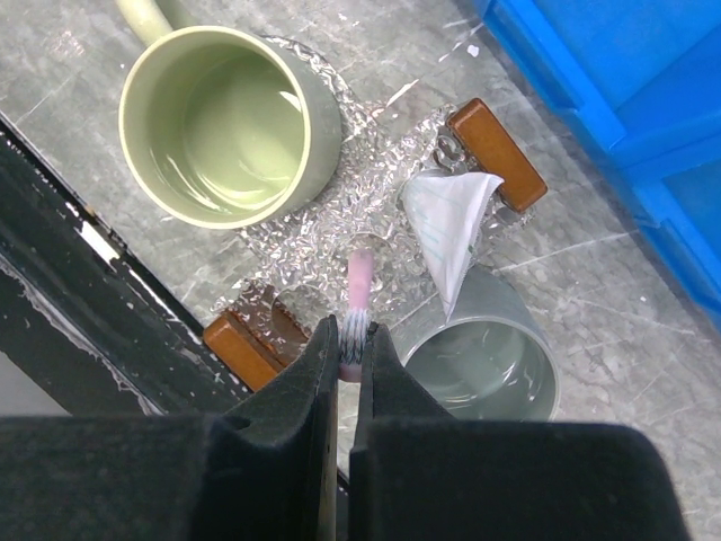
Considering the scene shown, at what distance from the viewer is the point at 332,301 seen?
33.1 cm

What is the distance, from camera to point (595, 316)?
335 mm

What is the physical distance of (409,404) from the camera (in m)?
0.083

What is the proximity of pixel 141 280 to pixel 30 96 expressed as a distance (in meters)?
0.134

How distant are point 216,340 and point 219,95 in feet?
0.489

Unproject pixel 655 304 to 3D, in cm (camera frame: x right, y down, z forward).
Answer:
(20.4, 2.4, 33.1)

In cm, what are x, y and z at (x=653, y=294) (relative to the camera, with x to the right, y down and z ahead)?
(20.2, 1.7, 32.9)

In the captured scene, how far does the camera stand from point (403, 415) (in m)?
0.078

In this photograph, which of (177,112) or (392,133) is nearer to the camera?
(177,112)

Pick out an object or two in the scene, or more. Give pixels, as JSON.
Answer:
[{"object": "pink toothbrush", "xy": [358, 287]}, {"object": "clear tray", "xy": [498, 152]}]

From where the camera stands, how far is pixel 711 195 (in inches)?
12.13

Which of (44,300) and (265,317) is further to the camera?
(44,300)

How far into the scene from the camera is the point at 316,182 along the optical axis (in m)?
0.264

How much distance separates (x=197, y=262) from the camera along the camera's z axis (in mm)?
338

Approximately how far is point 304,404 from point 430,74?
0.871ft

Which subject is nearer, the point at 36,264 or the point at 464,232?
the point at 464,232

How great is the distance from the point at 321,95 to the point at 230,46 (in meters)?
0.052

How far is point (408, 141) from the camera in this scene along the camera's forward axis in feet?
0.812
